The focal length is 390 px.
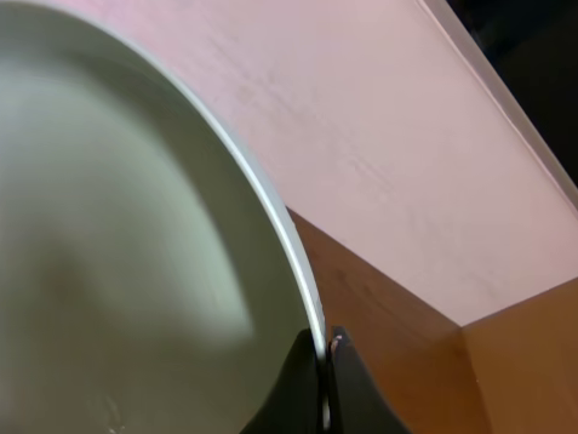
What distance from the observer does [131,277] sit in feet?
0.45

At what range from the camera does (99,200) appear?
133 mm

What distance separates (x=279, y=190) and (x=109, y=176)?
54.7 centimetres

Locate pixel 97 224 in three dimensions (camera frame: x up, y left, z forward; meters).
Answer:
(-0.003, 0.064, 0.136)

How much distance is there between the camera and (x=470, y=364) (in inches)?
34.51

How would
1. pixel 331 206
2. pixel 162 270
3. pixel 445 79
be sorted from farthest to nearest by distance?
pixel 331 206
pixel 445 79
pixel 162 270

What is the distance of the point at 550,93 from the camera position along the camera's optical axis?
2.003 feet

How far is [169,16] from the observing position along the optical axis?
0.47 m

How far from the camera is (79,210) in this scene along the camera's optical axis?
137 mm

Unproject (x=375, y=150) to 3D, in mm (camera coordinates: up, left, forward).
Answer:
(103, -135, 607)

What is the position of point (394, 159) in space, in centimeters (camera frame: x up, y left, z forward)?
(9.2, -16.8, 61.6)

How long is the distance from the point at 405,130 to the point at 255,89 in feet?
0.75

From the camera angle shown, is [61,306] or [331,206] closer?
[61,306]

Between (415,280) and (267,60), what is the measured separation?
1.823 ft

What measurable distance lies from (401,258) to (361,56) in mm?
426

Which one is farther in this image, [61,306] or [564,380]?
[564,380]

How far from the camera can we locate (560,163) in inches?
26.62

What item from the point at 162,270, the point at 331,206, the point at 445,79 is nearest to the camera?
the point at 162,270

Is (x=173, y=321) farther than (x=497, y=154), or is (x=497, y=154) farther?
(x=497, y=154)

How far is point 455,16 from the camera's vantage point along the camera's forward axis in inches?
18.64

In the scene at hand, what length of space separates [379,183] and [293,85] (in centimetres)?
22.4

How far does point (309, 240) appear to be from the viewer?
69.1 centimetres

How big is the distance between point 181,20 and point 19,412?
1.469ft
